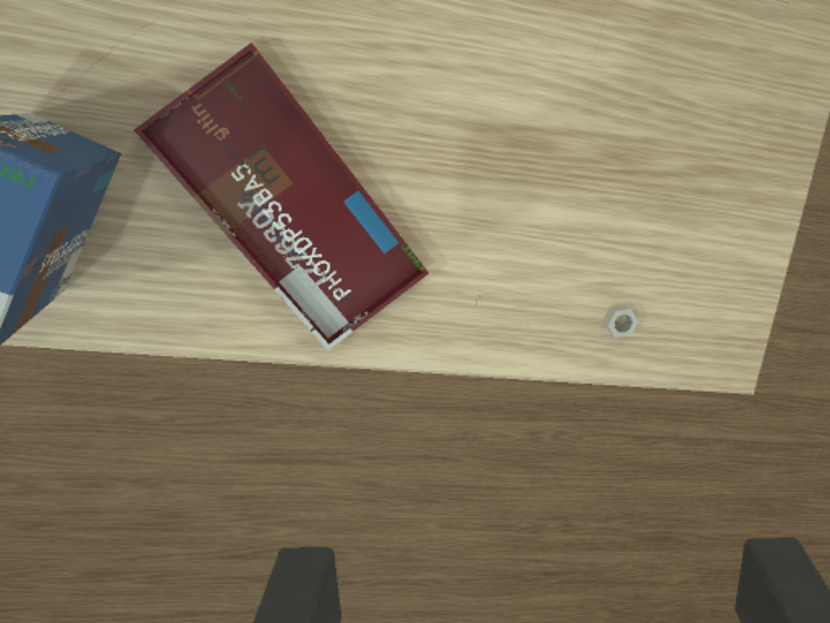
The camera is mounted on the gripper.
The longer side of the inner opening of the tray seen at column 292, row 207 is 10.3 cm.
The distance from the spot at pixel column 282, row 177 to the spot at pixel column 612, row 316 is 15.1 cm.
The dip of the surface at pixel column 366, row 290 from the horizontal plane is 0 degrees.
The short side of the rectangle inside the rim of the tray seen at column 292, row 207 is 4.7 cm.
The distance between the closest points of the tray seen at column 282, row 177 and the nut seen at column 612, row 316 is 8.5 cm.
